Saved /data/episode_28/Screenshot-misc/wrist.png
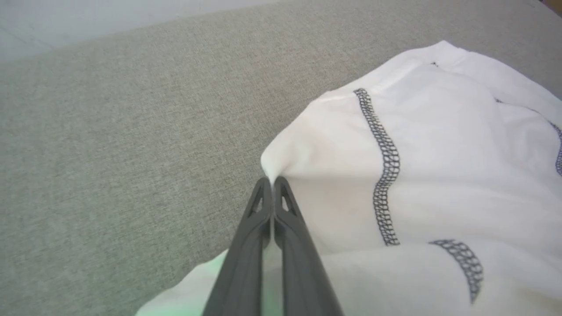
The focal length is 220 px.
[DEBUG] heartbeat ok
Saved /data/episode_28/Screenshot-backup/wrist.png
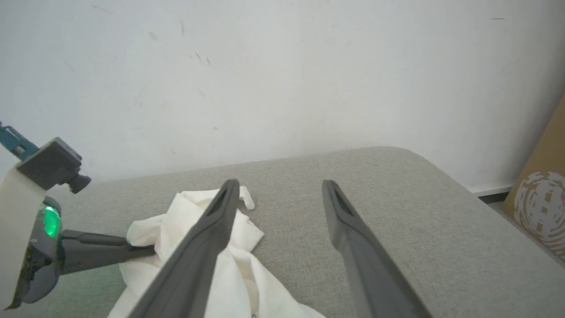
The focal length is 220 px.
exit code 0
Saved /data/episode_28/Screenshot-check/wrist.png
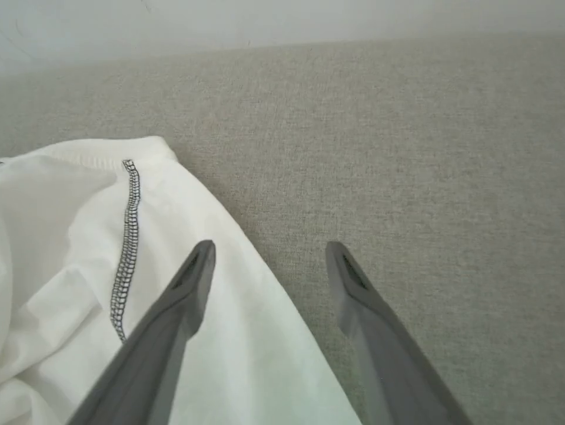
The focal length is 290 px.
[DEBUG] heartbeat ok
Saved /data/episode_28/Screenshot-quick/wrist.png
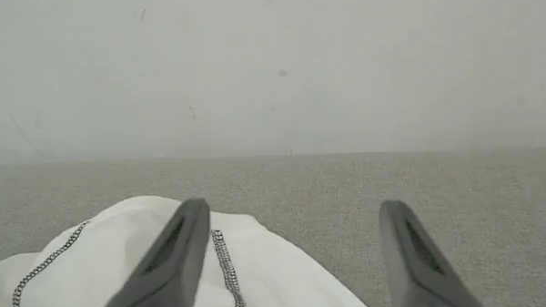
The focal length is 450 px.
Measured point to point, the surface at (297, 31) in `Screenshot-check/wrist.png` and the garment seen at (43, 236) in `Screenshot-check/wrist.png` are 14 inches apart.
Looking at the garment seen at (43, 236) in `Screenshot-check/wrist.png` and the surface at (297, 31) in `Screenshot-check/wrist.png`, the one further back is the surface at (297, 31) in `Screenshot-check/wrist.png`.
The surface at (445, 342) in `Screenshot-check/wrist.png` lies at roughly 5 inches from the camera.
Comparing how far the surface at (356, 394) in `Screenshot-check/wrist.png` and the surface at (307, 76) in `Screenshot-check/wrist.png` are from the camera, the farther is the surface at (307, 76) in `Screenshot-check/wrist.png`.
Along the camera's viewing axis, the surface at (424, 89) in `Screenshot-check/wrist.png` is 8 inches out.
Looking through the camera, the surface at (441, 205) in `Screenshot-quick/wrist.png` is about 14 inches away.
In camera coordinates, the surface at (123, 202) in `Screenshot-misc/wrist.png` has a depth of 5 inches.
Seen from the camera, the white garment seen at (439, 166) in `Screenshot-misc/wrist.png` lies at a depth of 6 inches.
